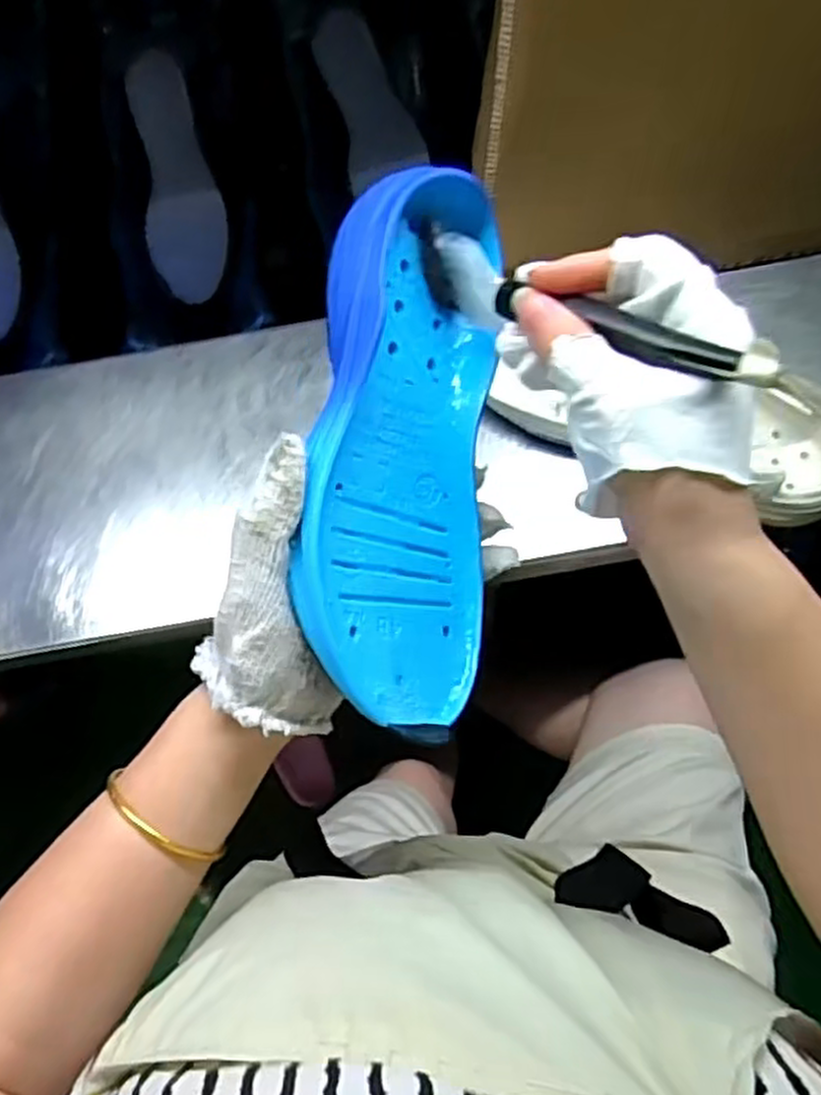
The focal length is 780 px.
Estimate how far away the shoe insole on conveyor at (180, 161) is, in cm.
70.0
